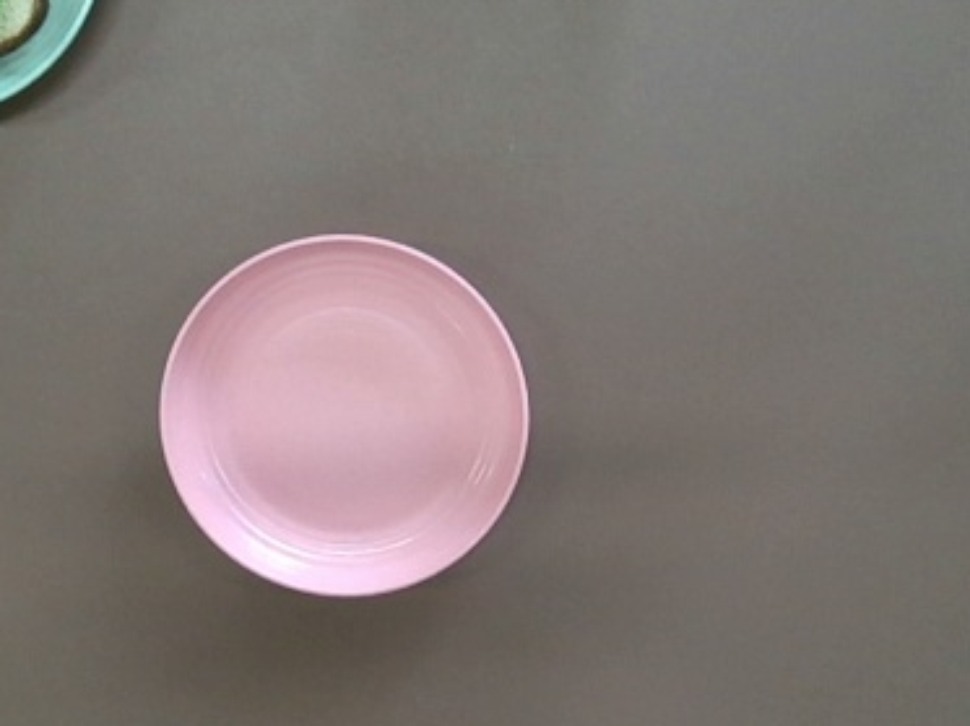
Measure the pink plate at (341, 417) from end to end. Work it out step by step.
Actual size ≈ 19.8 cm
Endpoints: (159, 416), (529, 416)
Size in the image = 529 − 159 = 370 px
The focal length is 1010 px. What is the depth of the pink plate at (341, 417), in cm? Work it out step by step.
Depth = focal length × actual size ÷ size in the image = 1010 × 19.8 ÷ 370 = 54.0 cm
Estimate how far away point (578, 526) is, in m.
0.57
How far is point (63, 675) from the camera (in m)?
0.59
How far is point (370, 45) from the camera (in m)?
0.53
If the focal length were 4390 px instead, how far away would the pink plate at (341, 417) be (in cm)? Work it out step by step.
Depth = focal length × actual size ÷ size in the image = 4390 × 19.8 ÷ 370 = 234.9 cm
